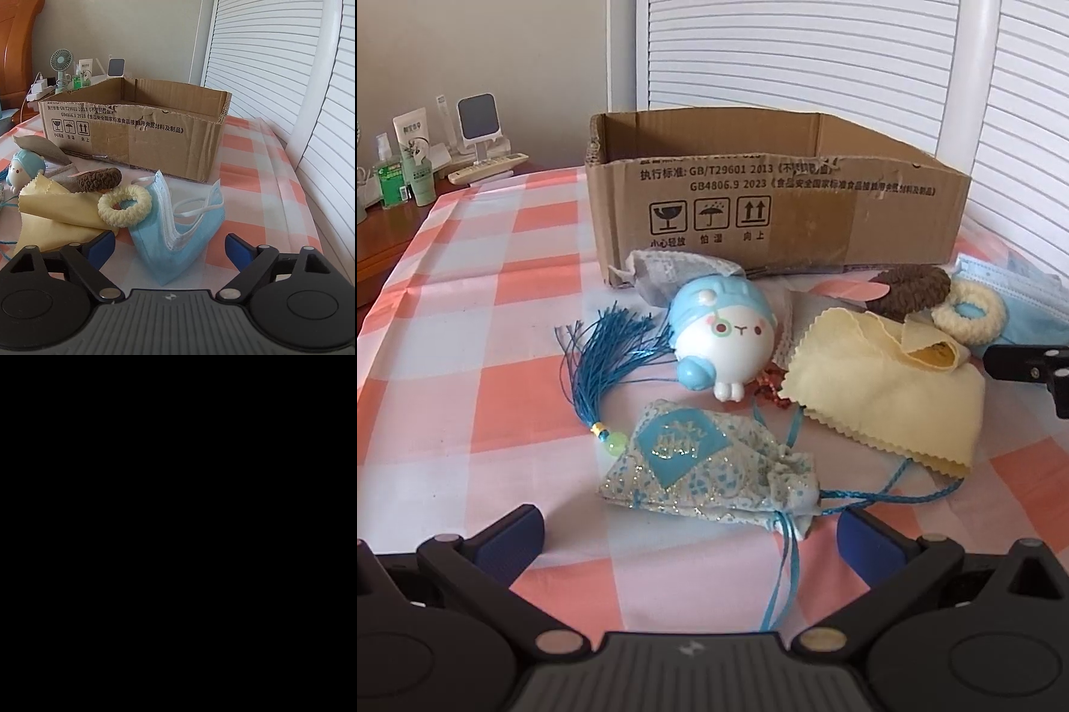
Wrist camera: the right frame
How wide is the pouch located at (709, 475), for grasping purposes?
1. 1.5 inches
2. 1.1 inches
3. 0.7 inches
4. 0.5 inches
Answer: 1.
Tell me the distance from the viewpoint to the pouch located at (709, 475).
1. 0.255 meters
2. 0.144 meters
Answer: 2.
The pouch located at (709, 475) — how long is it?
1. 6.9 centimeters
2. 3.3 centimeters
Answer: 1.
